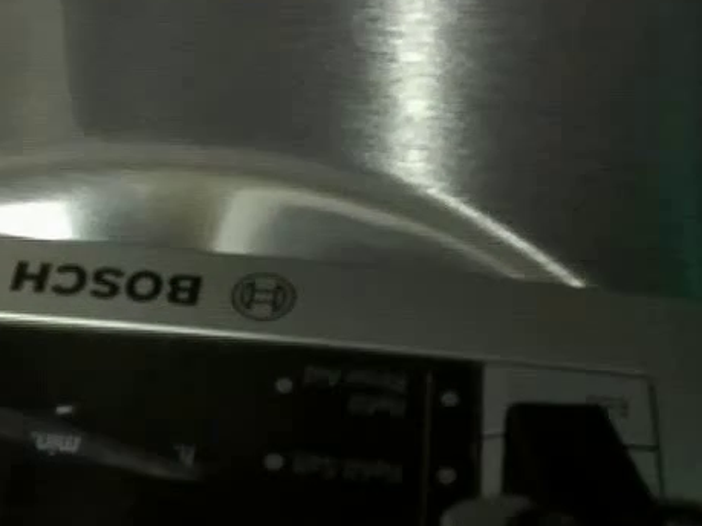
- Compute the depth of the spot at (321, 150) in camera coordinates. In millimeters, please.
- It's about 264 millimeters away.
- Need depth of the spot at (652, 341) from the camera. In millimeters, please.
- Around 201 millimeters.
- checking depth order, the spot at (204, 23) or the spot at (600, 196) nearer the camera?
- The spot at (600, 196) is the nearer one.
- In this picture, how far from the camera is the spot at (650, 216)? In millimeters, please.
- The spot at (650, 216) sits about 253 millimeters away.
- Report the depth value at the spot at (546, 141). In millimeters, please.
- 271 millimeters.
